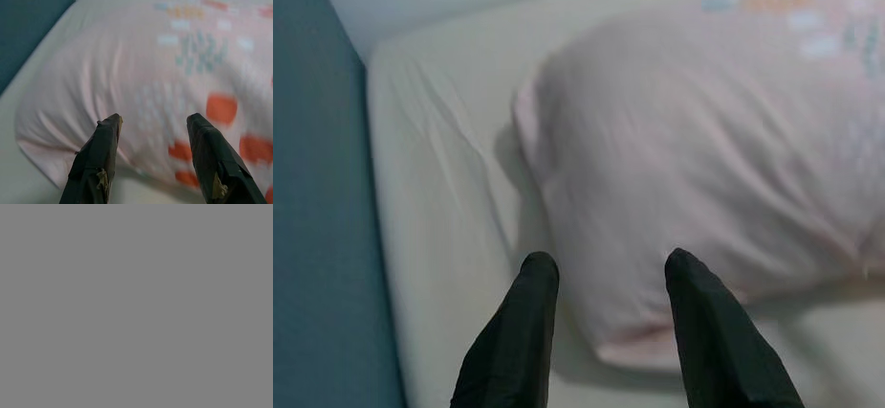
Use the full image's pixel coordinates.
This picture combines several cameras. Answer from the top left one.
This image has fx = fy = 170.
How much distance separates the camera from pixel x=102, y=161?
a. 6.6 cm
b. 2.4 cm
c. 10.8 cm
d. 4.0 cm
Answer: a. 6.6 cm
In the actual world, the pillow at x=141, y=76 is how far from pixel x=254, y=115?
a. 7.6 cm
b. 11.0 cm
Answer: b. 11.0 cm
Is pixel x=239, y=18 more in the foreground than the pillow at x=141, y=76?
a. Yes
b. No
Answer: b. No
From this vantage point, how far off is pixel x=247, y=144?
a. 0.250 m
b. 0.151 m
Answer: b. 0.151 m
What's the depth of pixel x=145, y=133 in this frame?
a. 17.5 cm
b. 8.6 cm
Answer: a. 17.5 cm
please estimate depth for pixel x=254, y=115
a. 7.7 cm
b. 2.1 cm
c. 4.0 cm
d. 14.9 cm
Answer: d. 14.9 cm
